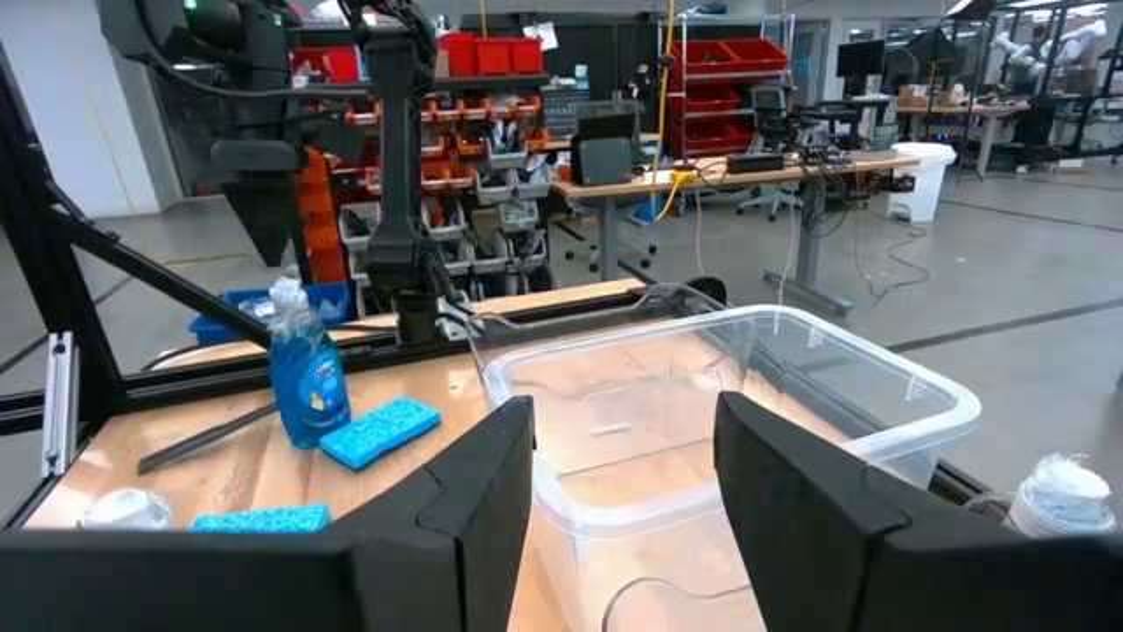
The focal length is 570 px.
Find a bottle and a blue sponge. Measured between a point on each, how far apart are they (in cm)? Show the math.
Bottle: pixel (306, 367), depth ≈ 54.4 cm
Blue sponge: pixel (404, 420), depth ≈ 58.0 cm
Difference in the image plane ≈ 10.3 cm
Depth difference = 58.0 − 54.4 = 3.6 cm
Distance = √(difference in the image plane² + depth difference²) = √(10.3² + 3.6²) = 10.9 cm
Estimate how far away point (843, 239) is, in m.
4.038
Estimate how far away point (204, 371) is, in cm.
70.4
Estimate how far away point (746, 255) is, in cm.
376.6
